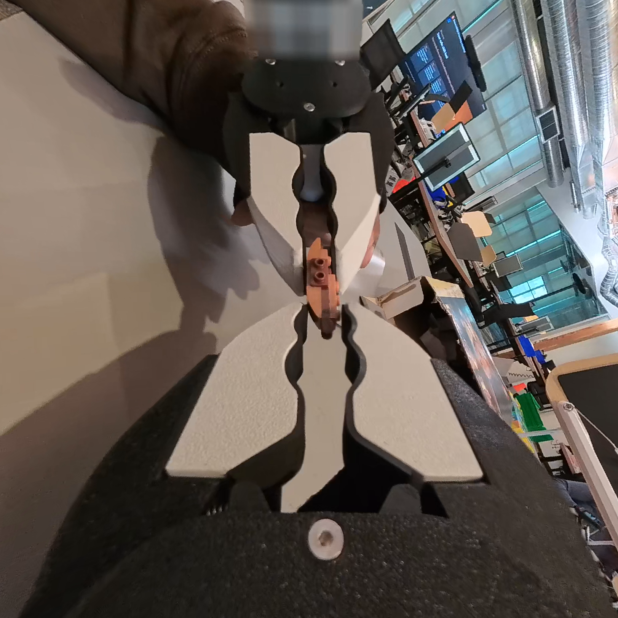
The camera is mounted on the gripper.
[request] How far does the surface at (x=312, y=145) lie from the point of view of this shot?
A) 9.7 cm
B) 13.7 cm
C) 19.4 cm
[reply] C)
[request] Need depth of the surface at (x=264, y=608) from the camera.
A) 1.9 cm
B) 4.1 cm
C) 8.7 cm
D) 18.6 cm
[reply] B)
[request] What distance is the surface at (x=311, y=197) from the camera at?
A) 21.3 cm
B) 35.9 cm
C) 12.6 cm
[reply] A)
[request] Give the 3D distance separating the surface at (x=202, y=166) and the open cardboard box at (x=407, y=296).
A) 50.1 cm
B) 28.6 cm
[reply] B)
[request] Is the open cardboard box at (x=407, y=296) less than 78 cm away from where the picture was taken?
A) No
B) Yes
[reply] B)
[request] the depth at the surface at (x=183, y=11)?
A) 11.2 cm
B) 22.8 cm
[reply] B)
